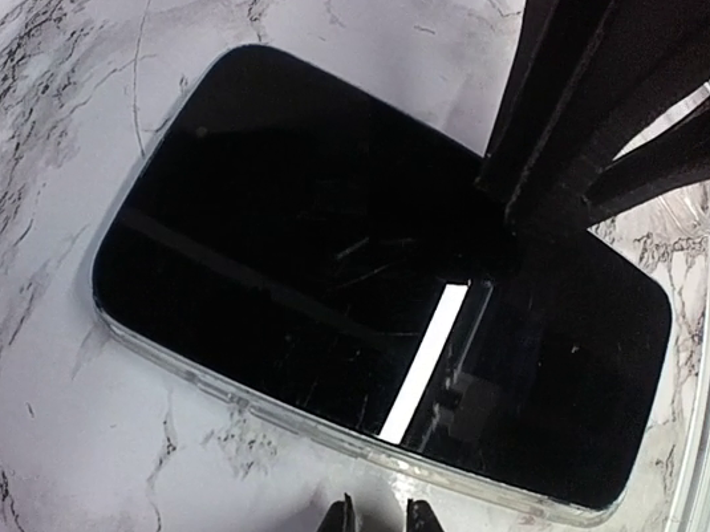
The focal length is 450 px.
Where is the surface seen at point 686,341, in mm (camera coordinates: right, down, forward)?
(126, 27, 136)

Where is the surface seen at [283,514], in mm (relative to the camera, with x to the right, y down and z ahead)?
(-17, 56, 91)

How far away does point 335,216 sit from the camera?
91 millimetres

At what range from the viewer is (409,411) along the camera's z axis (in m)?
0.089

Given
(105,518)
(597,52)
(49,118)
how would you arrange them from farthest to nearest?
(49,118)
(105,518)
(597,52)

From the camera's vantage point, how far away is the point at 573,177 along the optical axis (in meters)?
0.073

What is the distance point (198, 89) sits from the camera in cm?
8.9

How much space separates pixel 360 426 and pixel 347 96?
71 millimetres

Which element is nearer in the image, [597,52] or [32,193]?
[597,52]

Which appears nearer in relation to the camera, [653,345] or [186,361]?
[186,361]

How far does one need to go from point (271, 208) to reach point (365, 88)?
0.060 metres

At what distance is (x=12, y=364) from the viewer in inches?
3.30

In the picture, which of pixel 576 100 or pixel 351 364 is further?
pixel 351 364

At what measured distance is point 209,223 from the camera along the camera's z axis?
85 millimetres

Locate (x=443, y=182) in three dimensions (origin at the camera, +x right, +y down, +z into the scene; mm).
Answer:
(20, -19, 98)

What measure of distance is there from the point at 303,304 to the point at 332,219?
0.060 ft

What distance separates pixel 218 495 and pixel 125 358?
37 millimetres

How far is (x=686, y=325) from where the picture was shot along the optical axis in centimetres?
13.8

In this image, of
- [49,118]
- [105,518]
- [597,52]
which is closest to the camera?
[597,52]

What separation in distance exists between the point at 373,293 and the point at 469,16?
0.402ft

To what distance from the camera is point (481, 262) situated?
98 mm

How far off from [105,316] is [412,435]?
0.067 metres

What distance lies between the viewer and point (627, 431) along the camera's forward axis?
10.2 centimetres
